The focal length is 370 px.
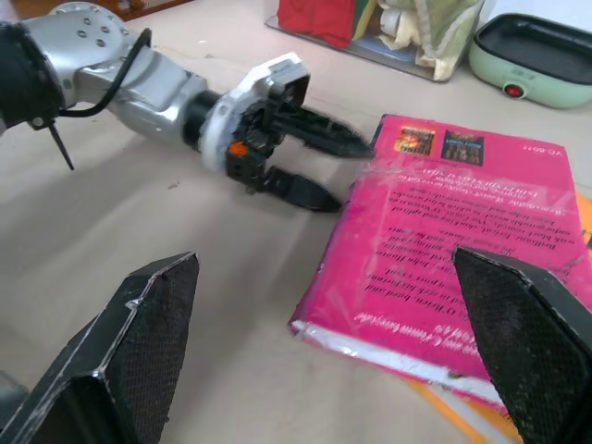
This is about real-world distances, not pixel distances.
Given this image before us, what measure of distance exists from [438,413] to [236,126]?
230 mm

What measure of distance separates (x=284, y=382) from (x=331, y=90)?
13.82 inches

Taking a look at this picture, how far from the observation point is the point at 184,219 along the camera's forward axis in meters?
0.302

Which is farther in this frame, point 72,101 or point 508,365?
point 72,101

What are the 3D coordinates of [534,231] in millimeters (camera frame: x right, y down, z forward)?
(166, 7, 245)

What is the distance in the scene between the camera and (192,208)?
0.310 m

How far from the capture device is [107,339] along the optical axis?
0.200ft

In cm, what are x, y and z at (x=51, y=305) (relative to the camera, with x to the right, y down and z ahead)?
(-16.2, 5.7, 24.6)

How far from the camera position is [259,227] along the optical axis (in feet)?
0.994

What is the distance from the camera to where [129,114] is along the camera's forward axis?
0.269 meters

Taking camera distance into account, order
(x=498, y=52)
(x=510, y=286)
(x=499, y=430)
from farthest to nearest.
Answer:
(x=498, y=52) > (x=499, y=430) > (x=510, y=286)

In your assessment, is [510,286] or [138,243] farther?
[138,243]

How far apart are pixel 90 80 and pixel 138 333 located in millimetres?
242

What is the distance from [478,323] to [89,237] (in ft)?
0.923

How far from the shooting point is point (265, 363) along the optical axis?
23.2 cm

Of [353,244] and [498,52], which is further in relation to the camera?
[498,52]

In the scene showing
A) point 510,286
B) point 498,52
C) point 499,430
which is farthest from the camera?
point 498,52

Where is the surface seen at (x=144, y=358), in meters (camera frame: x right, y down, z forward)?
(-0.027, 0.025, 0.067)

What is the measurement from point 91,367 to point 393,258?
202 millimetres

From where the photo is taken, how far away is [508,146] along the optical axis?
1.019 feet

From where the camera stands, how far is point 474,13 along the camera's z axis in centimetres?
43.1

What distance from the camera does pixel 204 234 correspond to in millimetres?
294

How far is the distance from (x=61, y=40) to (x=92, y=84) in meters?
0.031
